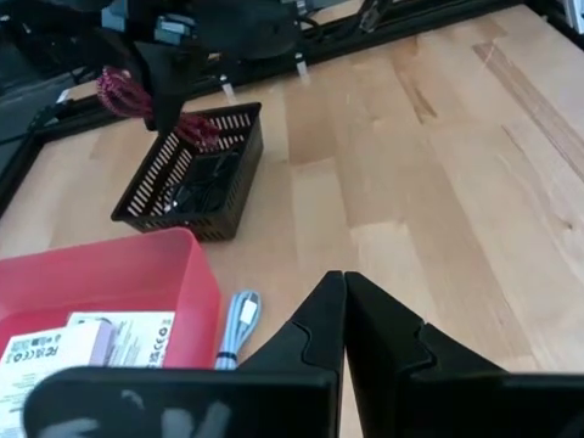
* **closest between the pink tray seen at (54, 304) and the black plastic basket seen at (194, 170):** the pink tray
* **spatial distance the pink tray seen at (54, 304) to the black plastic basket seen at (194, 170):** 19 centimeters
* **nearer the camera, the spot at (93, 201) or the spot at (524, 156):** the spot at (524, 156)
